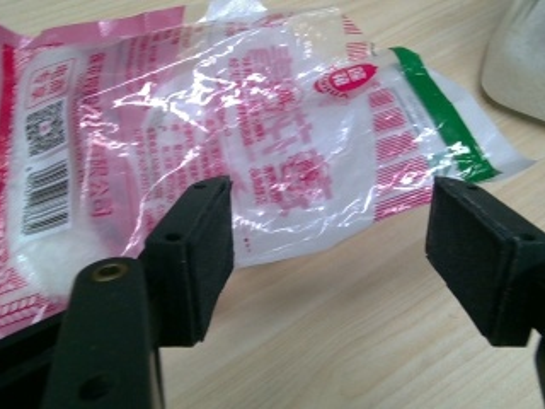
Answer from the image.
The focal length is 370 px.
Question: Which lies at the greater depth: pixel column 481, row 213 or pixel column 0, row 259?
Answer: Pixel column 0, row 259

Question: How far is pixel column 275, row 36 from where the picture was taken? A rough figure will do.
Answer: About 17cm

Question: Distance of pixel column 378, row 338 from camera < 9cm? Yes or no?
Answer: No

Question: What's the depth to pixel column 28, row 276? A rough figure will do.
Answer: About 16cm

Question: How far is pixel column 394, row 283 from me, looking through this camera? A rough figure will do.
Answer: About 17cm

